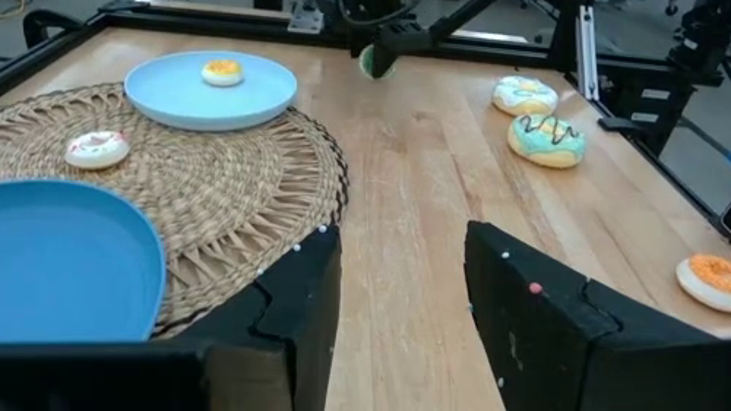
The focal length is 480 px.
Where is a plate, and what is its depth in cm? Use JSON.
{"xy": [173, 97], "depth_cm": 51.6}
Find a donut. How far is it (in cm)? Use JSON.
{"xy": [712, 278], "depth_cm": 34.1}
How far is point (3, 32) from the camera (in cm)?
271.0
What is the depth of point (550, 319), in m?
0.068
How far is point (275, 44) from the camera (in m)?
0.727
